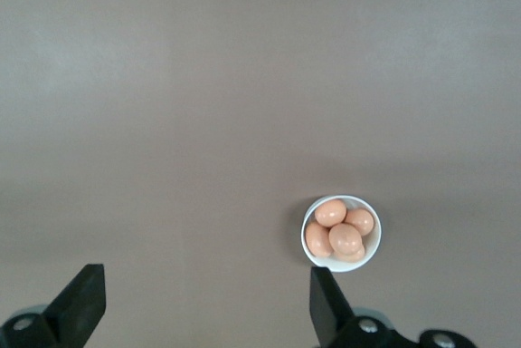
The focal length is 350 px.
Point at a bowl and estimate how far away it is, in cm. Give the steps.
Pixel: (371, 240)
Opposite edges: (341, 195), (341, 271)
Apparent span = 271 - 195 = 76 px
Actual span ≈ 11.3 cm
Depth = focal length * actual span / apparent span = 350 * 11.3 / 76 = 52.0 cm
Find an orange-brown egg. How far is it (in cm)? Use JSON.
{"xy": [359, 217], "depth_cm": 51.3}
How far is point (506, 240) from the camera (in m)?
0.551
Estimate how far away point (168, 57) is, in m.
0.524
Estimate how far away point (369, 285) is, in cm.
56.5
